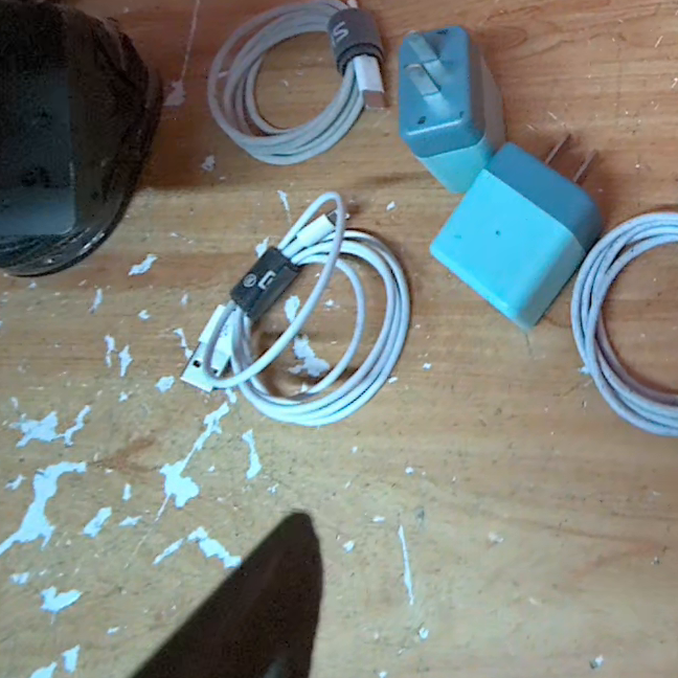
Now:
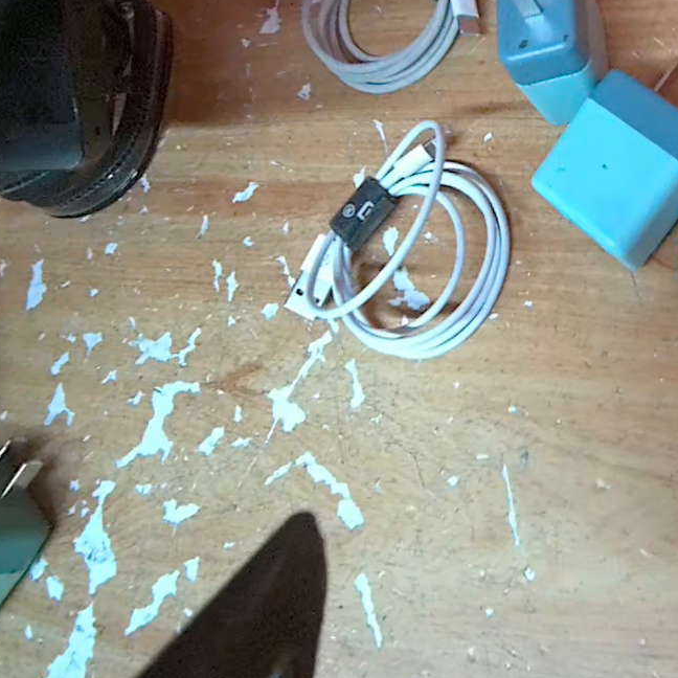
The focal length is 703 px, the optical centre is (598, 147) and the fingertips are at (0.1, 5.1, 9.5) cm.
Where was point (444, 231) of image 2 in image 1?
[346, 298]
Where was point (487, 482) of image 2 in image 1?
[383, 545]
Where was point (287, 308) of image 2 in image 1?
[183, 380]
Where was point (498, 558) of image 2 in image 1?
[393, 619]
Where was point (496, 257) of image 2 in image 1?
[395, 322]
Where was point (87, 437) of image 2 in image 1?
out of view
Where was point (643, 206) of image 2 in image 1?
[534, 269]
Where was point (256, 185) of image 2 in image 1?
[155, 257]
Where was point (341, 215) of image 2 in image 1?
[242, 284]
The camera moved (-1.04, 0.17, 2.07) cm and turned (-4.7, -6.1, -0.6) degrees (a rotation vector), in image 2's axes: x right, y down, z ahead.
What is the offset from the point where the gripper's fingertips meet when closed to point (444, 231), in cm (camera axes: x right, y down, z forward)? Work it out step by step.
Match in image 1: (346, 298)
Lens distortion: small
With the camera's turn undone = (346, 298) rotated by (4.7, 6.1, 0.6) degrees = (429, 233)
Parallax in x = 429 − 444 = -15 px
Pixels from centre = 429 − 598 = -169 px
Depth = (focal length × move right − pixels from centre × move ahead) / parallax = (703 × (-1.04) − (-169) × 2.07) / (-15) = (-731.12 − (-349.83)) / (-15) = -381.29 / (-15) = 25.4 cm
Right of the camera ≈ -5.6 cm
Down from the camera ≈ 2.8 cm
Offset = (right, down, depth) − fingertips = (-5.6, 2.8, 25.4) − (0.1, 5.1, 9.5) = (-5.7, -2.3, 15.9) cm
Is that point where the fingertips would close? no
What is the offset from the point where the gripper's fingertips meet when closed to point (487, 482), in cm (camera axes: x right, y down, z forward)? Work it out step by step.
Match in image 1: (383, 545)
Lens distortion: small
With the camera's turn undone = (383, 545) rotated by (4.7, 6.1, 0.6) degrees = (466, 461)
Parallax in x = 466 − 487 = -21 px
Pixels from centre = 466 − 598 = -132 px
Depth = (focal length × move right − pixels from centre × move ahead) / parallax = (703 × (-1.04) − (-132) × 2.07) / (-21) = (-731.12 − (-273.24)) / (-21) = -457.88 / (-21) = 21.8 cm
Right of the camera ≈ -3.5 cm
Down from the camera ≈ 9.7 cm
Offset = (right, down, depth) − fingertips = (-3.5, 9.7, 21.8) − (0.1, 5.1, 9.5) = (-3.6, 4.6, 12.3) cm
Is that point where the fingertips would close? no
